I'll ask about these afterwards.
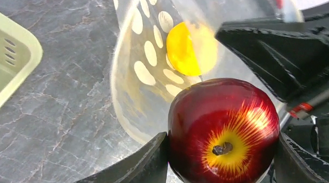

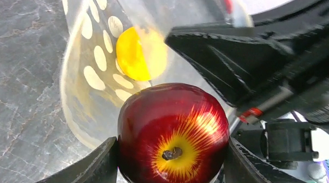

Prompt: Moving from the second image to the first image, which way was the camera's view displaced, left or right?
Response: left

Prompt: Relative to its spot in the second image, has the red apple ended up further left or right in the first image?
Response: right

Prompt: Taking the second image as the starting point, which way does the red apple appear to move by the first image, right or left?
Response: right

